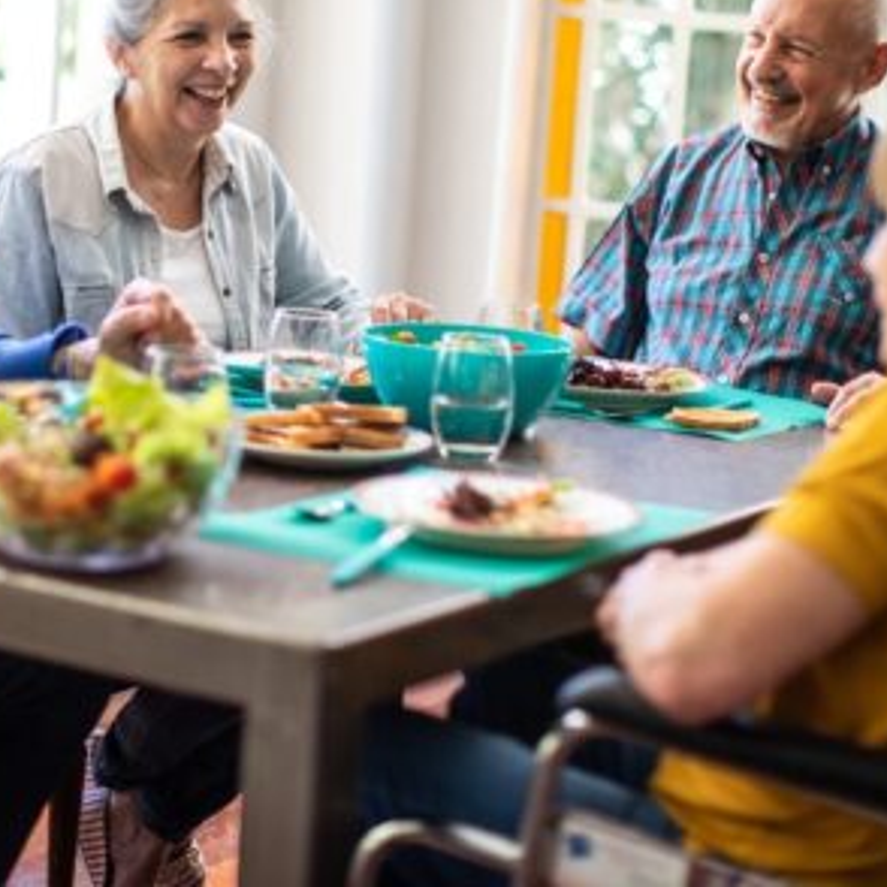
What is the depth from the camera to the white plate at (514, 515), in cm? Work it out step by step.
Opposite edges: (353, 492), (638, 521)
Actual size parallel to the image plane ~ 24.6 cm
Size in pixels = sqrt((638 - 353)**2 + (521 - 492)**2) = 286 px
Focal length ~ 2330 px
Distance = focal length * actual size / size in pixels = 2330 * 24.6 / 286 = 200.4 cm
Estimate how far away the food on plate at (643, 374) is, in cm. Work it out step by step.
Opposite edges: (570, 369), (703, 384)
Actual size parallel to the image plane ~ 16.0 cm
Size in pixels = sqrt((703 - 570)**2 + (384 - 369)**2) = 134 px
Distance = focal length * actual size / size in pixels = 2330 * 16.0 / 134 = 278.2 cm
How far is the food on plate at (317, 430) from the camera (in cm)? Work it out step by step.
Opposite edges: (246, 426), (408, 426)
Actual size parallel to the image plane ~ 16.0 cm
Size in pixels = 408 - 246 = 162 px
Distance = focal length * actual size / size in pixels = 2330 * 16.0 / 162 = 230.1 cm
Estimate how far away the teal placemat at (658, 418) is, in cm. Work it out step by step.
Opposite edges: (562, 388), (821, 427)
Actual size parallel to the image plane ~ 31.2 cm
Size in pixels = sqrt((821 - 562)**2 + (427 - 388)**2) = 262 px
Distance = focal length * actual size / size in pixels = 2330 * 31.2 / 262 = 277.5 cm
